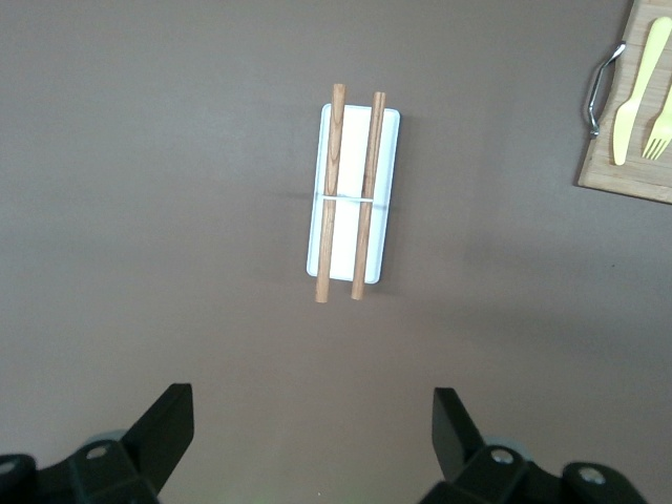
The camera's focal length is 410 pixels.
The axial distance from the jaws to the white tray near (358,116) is 39.4 centimetres.
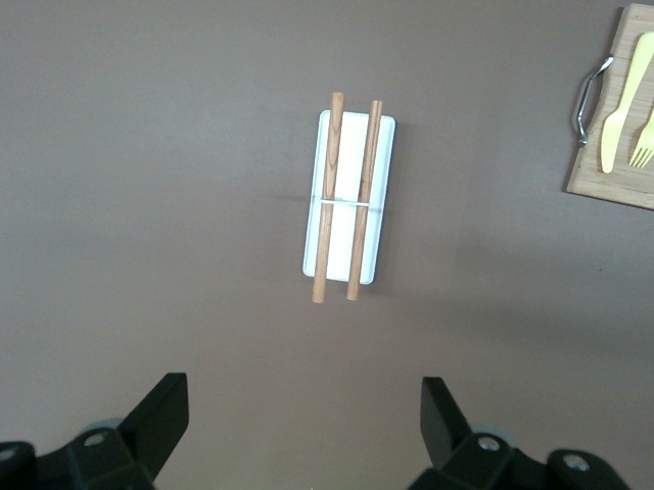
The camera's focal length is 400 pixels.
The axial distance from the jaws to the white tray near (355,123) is 39.6 centimetres.
